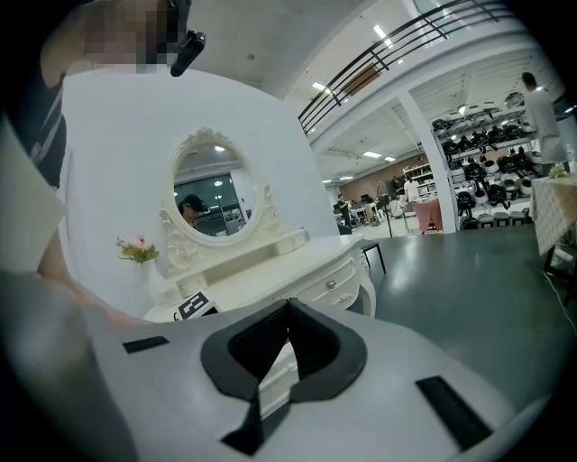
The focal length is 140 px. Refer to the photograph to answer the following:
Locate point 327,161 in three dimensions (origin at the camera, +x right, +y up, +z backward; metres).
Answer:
(1.181, 2.140, -3.777)

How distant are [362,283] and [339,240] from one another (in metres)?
0.23

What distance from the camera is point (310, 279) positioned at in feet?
1.39

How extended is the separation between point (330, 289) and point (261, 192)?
2.055 feet

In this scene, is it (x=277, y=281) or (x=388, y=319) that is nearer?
(x=277, y=281)

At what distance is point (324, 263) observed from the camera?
1.434 feet

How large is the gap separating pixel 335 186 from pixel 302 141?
4032 mm

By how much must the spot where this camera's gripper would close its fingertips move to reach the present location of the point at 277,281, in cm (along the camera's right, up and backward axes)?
(-2.7, -9.7, -28.9)

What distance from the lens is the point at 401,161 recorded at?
12.613 feet

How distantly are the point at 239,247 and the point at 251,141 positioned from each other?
0.68m

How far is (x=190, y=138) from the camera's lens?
57.1 cm

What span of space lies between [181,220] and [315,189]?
36.54 inches

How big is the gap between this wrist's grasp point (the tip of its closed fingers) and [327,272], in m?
0.38

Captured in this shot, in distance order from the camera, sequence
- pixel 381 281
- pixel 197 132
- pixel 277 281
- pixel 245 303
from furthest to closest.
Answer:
pixel 381 281 > pixel 197 132 > pixel 277 281 > pixel 245 303

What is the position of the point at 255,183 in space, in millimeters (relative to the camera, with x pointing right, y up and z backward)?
(-197, 288, -778)

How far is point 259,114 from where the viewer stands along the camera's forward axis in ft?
2.78

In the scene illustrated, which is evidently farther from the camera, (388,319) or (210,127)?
(388,319)

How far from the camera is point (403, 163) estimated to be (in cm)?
380.5

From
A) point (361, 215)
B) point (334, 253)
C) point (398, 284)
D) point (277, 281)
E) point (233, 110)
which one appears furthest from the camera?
point (361, 215)

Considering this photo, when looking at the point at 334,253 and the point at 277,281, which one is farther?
the point at 334,253

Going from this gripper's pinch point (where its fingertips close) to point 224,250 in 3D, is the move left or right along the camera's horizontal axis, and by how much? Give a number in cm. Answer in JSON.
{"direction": "left", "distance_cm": 31.7}

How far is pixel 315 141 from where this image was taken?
113.69 inches

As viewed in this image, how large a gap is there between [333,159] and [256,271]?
4231mm

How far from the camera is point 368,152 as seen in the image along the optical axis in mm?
3538

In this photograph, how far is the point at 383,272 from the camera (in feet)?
4.78

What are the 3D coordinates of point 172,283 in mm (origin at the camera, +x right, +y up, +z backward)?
(-443, -199, -411)

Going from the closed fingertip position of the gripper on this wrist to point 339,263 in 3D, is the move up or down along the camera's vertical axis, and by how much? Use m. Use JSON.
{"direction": "down", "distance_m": 0.064}
